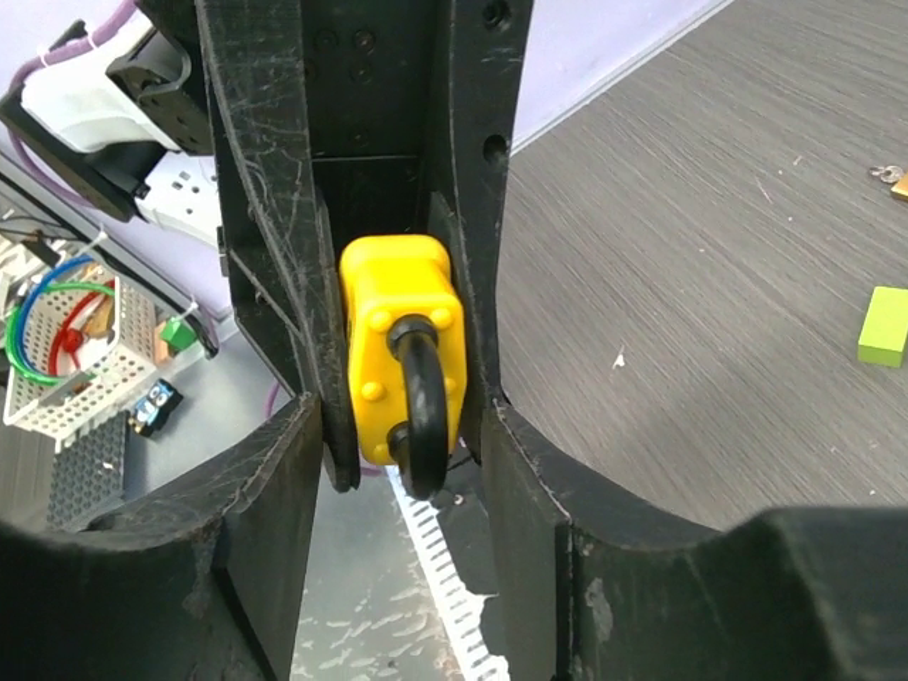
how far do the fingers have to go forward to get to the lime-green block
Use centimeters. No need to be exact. 19 cm
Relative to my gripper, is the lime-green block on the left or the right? right
